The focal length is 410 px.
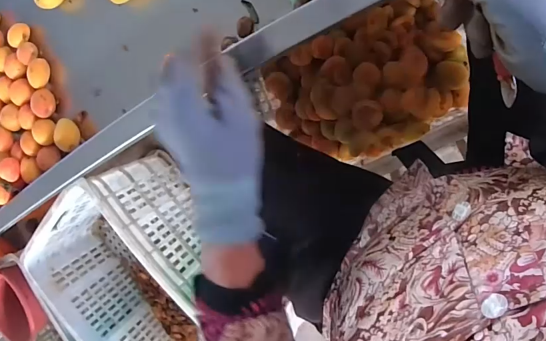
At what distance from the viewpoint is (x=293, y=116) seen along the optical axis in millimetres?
642

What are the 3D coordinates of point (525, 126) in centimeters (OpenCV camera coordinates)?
(20.8, -3.3, 29.3)

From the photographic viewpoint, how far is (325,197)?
455 millimetres

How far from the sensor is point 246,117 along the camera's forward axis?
0.276 m

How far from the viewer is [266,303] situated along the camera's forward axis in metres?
0.308

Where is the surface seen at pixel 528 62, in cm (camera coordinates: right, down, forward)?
(15.7, -6.5, 21.3)

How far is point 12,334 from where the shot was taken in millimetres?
925

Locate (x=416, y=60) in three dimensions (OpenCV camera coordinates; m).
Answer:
(0.186, -0.142, 0.497)

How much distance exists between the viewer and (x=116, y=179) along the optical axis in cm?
73.7

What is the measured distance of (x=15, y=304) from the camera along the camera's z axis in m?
0.911

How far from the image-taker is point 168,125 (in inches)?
10.98

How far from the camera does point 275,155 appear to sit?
47.7 cm
